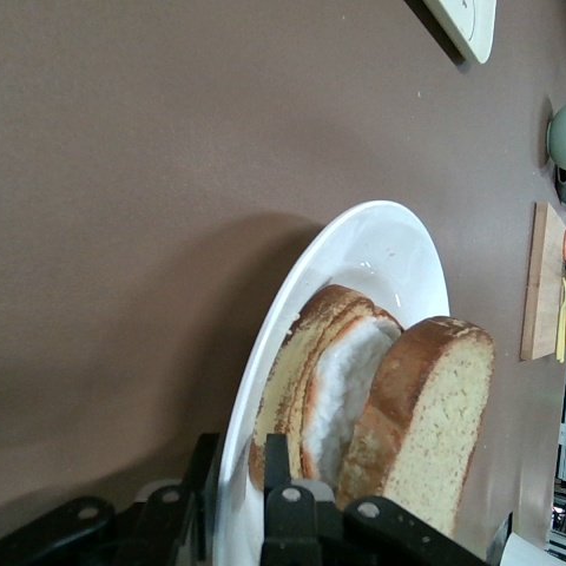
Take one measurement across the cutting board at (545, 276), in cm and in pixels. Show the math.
Actual span ~ 23.8 cm
Opposite edges: (537, 358), (552, 208)
Span in pixels = sqrt((552 - 537)**2 + (358 - 208)**2) = 151 px
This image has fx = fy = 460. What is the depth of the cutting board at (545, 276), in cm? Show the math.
Depth = focal length * actual span / span in pixels = 460 * 23.8 / 151 = 72.5 cm
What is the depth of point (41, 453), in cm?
12.6
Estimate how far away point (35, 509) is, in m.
0.126
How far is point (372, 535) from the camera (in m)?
0.101
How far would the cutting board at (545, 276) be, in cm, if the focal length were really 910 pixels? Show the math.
Depth = focal length * actual span / span in pixels = 910 * 23.8 / 151 = 143.4 cm
